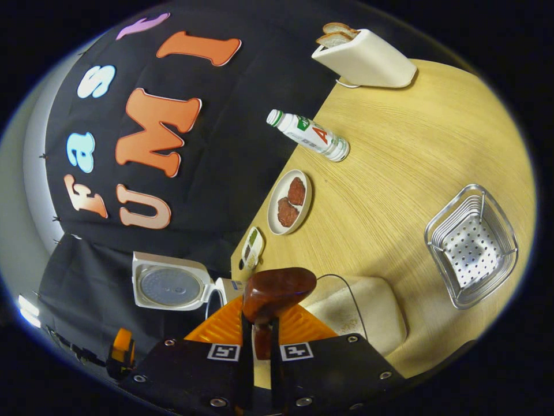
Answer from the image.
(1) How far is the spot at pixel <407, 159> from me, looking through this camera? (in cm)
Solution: Around 24.7 centimetres.
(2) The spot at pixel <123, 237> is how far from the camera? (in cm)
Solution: 82.4 centimetres.
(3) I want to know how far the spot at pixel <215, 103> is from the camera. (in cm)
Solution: 53.5 centimetres.
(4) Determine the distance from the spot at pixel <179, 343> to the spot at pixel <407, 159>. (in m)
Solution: approx 0.367 metres
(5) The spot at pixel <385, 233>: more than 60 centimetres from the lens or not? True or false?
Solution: false
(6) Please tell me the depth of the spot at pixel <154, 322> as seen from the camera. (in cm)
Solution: Depth: 72.9 centimetres.
